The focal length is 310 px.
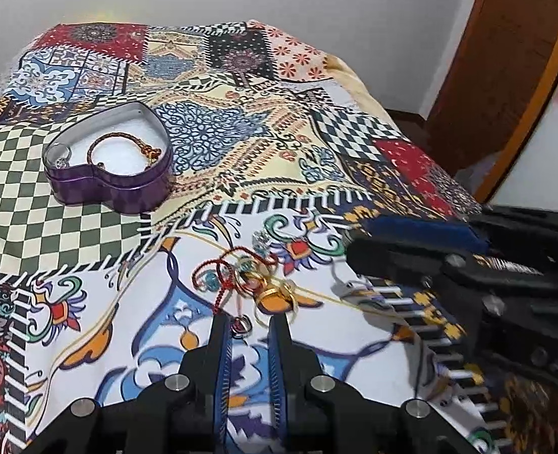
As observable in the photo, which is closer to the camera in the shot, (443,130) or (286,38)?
(286,38)

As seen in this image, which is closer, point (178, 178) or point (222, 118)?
point (178, 178)

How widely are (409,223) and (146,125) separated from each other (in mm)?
206

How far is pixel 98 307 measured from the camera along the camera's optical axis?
0.442 ft

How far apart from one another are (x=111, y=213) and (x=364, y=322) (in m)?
0.176

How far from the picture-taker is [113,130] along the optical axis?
0.716ft

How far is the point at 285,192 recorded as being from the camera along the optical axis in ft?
0.663

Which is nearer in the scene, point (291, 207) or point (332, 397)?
point (332, 397)

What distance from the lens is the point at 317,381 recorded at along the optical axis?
0.076 metres

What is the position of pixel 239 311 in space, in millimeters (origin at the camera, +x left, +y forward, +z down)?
(17, 133, 37)

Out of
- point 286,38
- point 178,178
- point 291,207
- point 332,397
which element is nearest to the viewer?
point 332,397

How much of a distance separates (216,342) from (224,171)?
0.135 m

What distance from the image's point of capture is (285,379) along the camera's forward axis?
79 mm

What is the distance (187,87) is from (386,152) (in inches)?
10.09

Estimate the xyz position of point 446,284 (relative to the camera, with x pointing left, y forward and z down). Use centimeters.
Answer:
(-6.1, 9.8, 1.9)

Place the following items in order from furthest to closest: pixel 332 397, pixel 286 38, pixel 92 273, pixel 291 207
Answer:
pixel 286 38 > pixel 291 207 > pixel 92 273 > pixel 332 397

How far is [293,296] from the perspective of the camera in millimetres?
145

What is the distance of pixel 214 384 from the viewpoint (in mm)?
77

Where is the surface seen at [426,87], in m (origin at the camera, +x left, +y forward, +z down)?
(-1.078, 1.904, -1.010)

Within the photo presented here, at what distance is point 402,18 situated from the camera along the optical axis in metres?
1.429

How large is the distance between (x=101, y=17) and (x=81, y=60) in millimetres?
891

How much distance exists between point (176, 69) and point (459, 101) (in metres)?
1.847

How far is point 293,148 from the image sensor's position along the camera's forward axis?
0.242 metres
